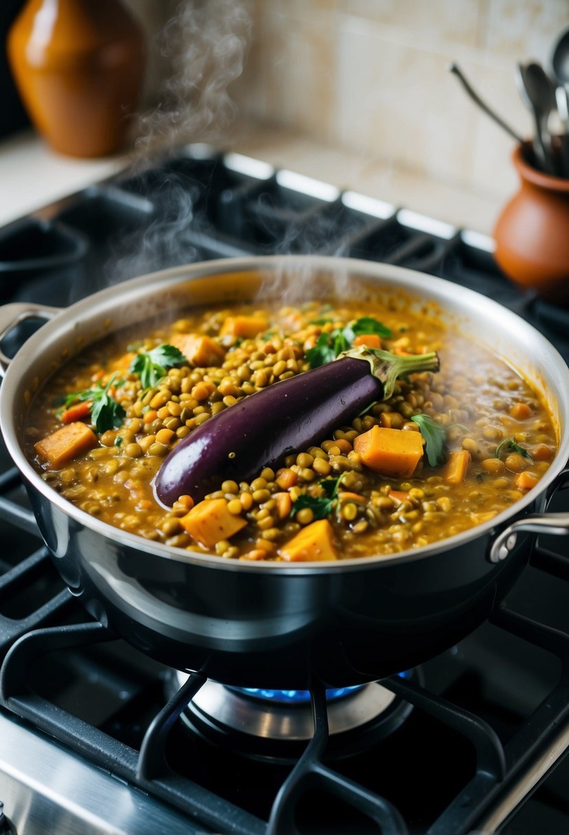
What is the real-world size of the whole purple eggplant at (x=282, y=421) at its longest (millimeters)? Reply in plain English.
Around 160 mm, longest side.
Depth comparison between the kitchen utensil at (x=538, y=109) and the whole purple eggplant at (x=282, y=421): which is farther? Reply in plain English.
The kitchen utensil is the farther one.
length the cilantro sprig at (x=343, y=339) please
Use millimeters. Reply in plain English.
My estimate is 47 mm.
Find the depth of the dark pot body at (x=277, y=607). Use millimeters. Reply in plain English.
Somewhere near 632 mm.
